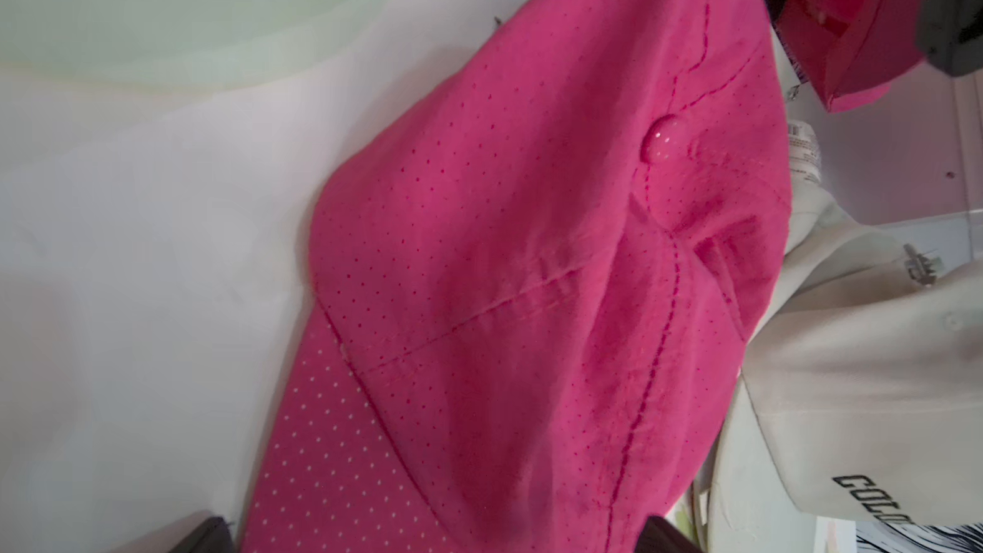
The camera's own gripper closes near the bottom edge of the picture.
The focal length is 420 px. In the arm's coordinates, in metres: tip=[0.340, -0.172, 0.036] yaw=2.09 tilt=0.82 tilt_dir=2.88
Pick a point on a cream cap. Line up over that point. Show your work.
Cream cap: at (891, 383)
Spot straight below the gripper: (394, 513)
Gap right in the picture ~ 0.241 m
Gap up in the picture ~ 0.020 m
Picture right, in the arm's axes = (cos(yaw), sin(yaw)) = (cos(2.09), sin(2.09)) = (-0.496, 0.868)
Picture up, in the arm's axes = (-sin(yaw), cos(yaw)) = (-0.868, -0.496)
Move = gap right * picture right + gap up * picture up = 0.241 * (-0.496, 0.868) + 0.020 * (-0.868, -0.496) = (-0.137, 0.199) m
Goal = tip + move = (0.340, -0.172) + (-0.137, 0.199) = (0.203, 0.027) m
Length of the move = sqrt((-0.137)**2 + 0.199**2) = 0.242 m
Lined up already (within 0.02 m)? 0.242 >= 0.02, so no
